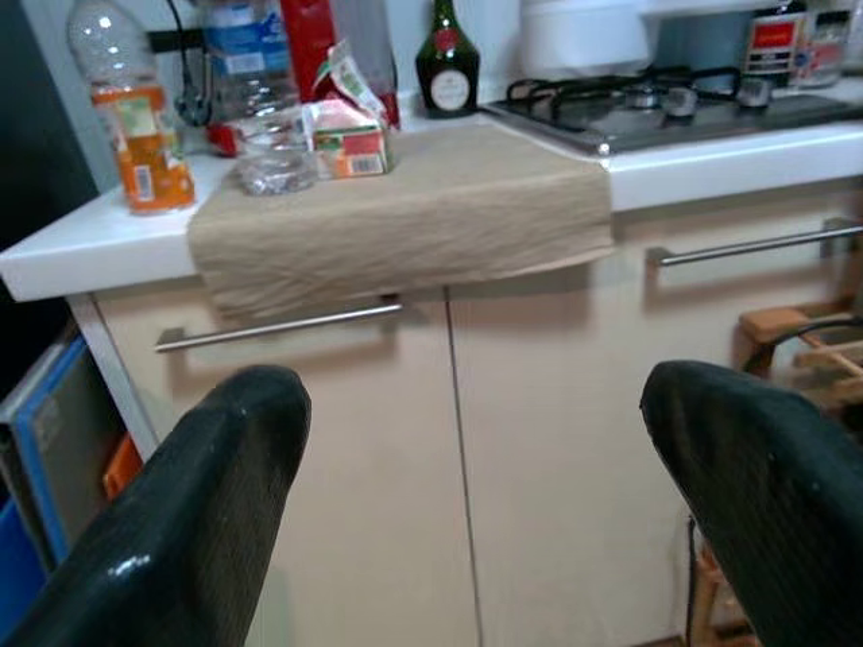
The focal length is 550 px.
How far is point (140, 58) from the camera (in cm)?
43.3
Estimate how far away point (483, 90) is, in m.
0.916
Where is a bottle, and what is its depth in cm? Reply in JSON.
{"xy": [109, 43], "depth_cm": 41.9}
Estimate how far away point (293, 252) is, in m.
0.427
